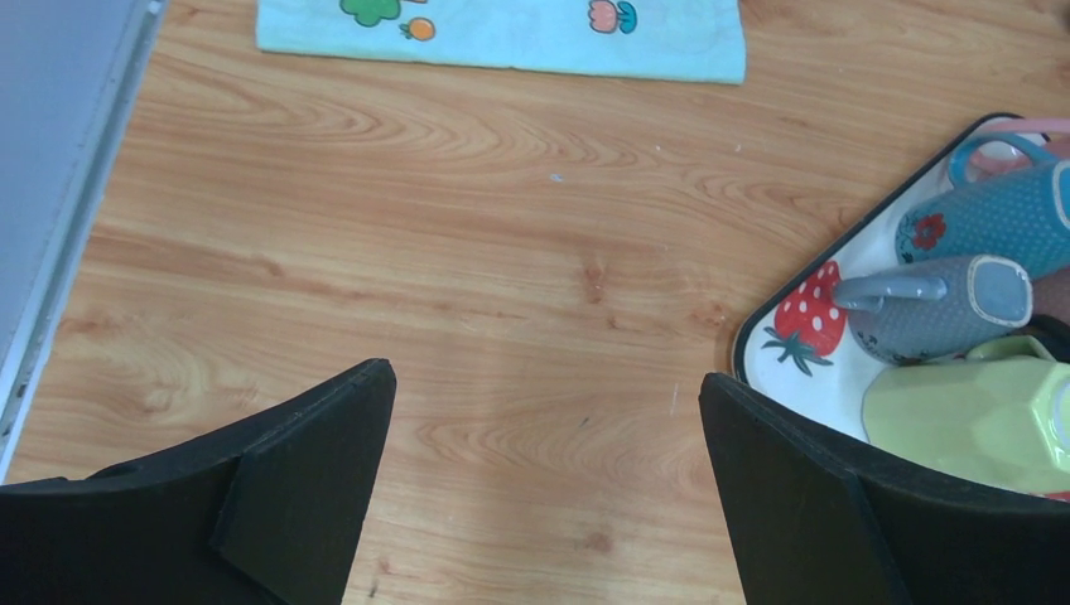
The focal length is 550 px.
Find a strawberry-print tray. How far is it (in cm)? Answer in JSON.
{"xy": [800, 359], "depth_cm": 38.3}
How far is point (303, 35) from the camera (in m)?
0.379
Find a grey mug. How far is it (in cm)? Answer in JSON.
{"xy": [938, 305], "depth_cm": 32.7}
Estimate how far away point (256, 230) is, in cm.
35.2
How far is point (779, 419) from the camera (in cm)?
10.3
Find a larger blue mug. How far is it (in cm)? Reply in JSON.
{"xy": [997, 217], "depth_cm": 34.1}
